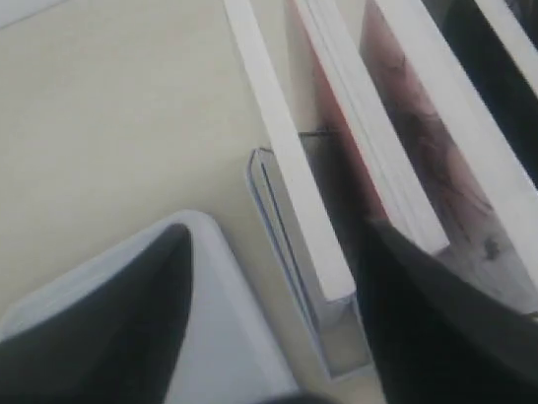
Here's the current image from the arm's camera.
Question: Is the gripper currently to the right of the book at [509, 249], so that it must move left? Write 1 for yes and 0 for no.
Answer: 0

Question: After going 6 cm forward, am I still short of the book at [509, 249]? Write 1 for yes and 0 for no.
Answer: 0

